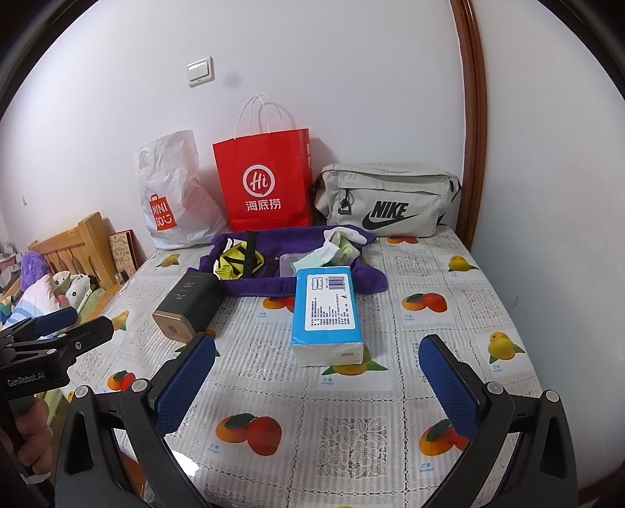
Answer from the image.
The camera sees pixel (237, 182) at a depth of 0.57 m.
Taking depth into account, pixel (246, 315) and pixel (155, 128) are 0.72 m apart.
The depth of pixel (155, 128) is 0.58 m.
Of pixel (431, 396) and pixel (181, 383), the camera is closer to pixel (181, 383).
